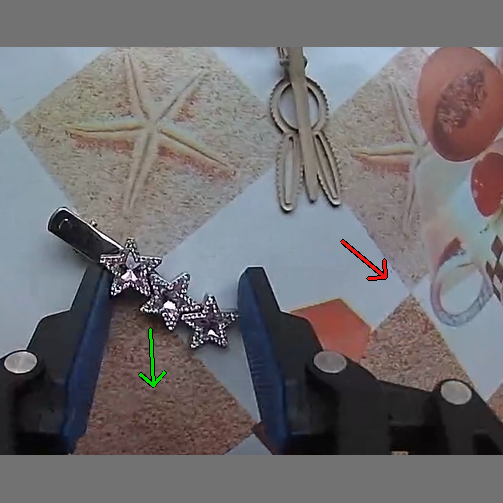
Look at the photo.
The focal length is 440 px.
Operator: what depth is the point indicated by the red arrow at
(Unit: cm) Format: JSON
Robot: {"answer_cm": 14.1}
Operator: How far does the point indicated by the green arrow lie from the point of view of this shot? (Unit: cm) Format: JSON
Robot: {"answer_cm": 12.9}
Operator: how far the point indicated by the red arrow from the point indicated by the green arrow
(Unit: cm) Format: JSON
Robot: {"answer_cm": 8.2}
